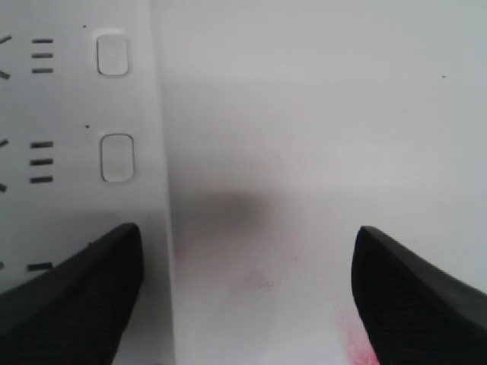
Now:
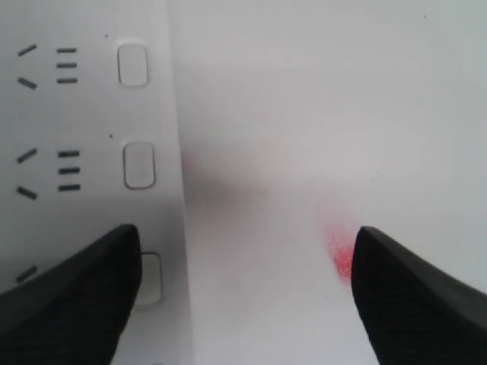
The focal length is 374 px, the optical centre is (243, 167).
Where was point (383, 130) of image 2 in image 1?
[405, 205]
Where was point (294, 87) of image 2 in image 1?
[304, 158]
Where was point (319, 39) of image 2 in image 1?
[331, 103]
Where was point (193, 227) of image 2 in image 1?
[190, 330]
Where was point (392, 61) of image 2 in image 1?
[413, 126]
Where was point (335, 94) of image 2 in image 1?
[350, 165]
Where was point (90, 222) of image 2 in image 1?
hidden
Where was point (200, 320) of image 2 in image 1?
out of view
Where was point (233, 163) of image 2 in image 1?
[235, 250]
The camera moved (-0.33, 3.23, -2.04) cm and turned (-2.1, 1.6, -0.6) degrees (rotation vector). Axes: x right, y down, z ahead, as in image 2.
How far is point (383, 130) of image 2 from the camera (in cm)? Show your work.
In image 1: (405, 205)
Lens distortion: small
Without the rotation = (405, 205) rotated by (2.1, -1.6, 0.6) degrees = (392, 192)
Parallax in y = 192 − 130 = 62 px
Pixels from centre = 192 − 167 = 25 px
Depth = (focal length × move down − pixels from centre × move ahead) ÷ parallax = (374 × 3.23 − 25 × (-2.04)) ÷ 62 = (1208.02 − (-51)) ÷ 62 = 1259.02 ÷ 62 = 20.3 cm
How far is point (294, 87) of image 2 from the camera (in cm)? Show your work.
In image 1: (304, 158)
Lens distortion: small
Without the rotation = (304, 158) rotated by (2.1, -1.6, 0.6) degrees = (294, 145)
Parallax in y = 145 − 87 = 58 px
Pixels from centre = 145 − 167 = -22 px
Depth = (focal length × move down − pixels from centre × move ahead) ÷ parallax = (374 × 3.23 − (-22) × (-2.04)) ÷ 58 = (1208.02 − 44.88) ÷ 58 = 1163.14 ÷ 58 = 20.1 cm
